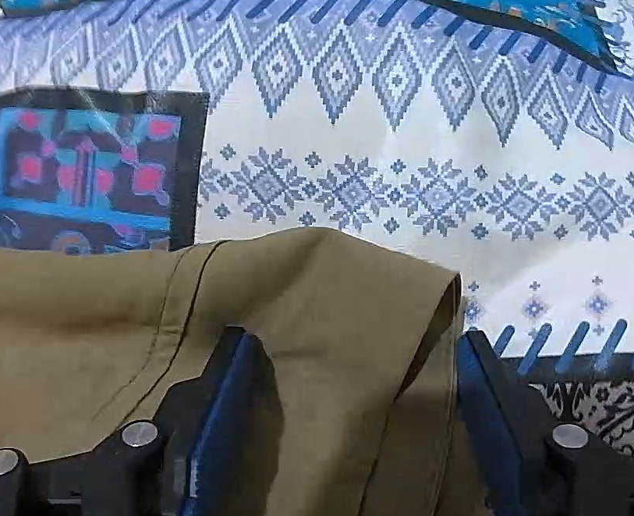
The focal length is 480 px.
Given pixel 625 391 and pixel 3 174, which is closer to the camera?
pixel 625 391

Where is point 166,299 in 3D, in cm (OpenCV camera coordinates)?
(-3.7, 1.0, 11.3)

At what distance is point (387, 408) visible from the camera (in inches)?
4.22

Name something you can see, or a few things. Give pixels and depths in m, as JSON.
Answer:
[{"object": "quilt", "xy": [522, 147], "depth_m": 0.126}]

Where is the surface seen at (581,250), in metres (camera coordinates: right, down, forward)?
(0.071, -0.001, 0.116)

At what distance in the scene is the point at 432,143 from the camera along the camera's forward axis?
12.7 centimetres

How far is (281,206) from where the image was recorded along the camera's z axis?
13.2 cm

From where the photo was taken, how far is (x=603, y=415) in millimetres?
100

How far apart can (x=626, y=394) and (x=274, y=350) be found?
0.089m

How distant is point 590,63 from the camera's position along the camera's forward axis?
0.468 ft

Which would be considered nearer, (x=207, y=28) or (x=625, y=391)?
(x=625, y=391)

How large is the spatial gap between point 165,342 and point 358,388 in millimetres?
48

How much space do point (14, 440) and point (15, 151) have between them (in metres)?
0.087

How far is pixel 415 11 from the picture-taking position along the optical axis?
13.2 cm

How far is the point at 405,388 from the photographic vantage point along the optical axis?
0.109 m

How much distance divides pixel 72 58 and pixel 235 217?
0.079 m

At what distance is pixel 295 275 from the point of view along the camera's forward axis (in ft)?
0.376

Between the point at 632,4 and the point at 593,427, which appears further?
the point at 632,4
